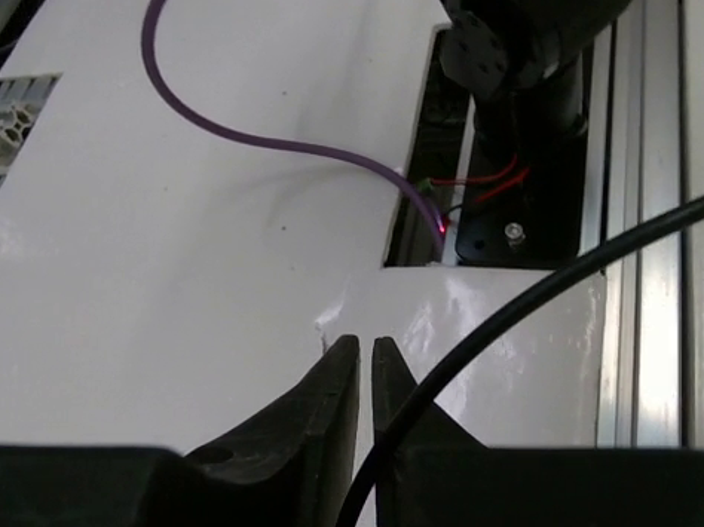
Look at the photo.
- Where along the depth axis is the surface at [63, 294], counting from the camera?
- It's 445 mm away.
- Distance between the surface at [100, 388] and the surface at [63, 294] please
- 94 mm
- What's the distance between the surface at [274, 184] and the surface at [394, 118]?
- approx 97 mm
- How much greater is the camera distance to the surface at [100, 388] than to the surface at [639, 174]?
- It's 59 mm deeper.
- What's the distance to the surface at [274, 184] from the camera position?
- Somewhere near 421 mm.
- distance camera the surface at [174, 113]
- Depth: 500 mm.
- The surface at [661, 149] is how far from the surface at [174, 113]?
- Looks like 375 mm.
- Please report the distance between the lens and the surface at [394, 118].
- Close to 410 mm.
